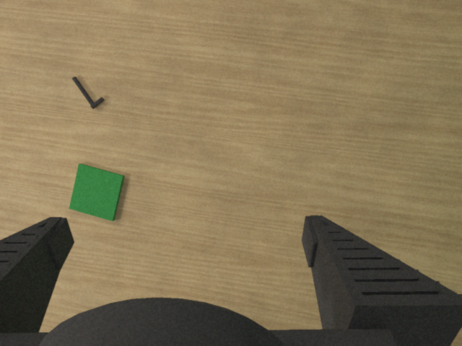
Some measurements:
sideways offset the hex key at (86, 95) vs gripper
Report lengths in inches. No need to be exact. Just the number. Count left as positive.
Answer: +6
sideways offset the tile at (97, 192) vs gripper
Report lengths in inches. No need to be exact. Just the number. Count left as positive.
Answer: +5
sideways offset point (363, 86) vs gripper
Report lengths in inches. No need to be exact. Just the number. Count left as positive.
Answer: -6
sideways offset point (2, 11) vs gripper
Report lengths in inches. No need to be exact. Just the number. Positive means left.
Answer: +10
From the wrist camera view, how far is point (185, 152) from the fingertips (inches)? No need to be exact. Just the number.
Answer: 10
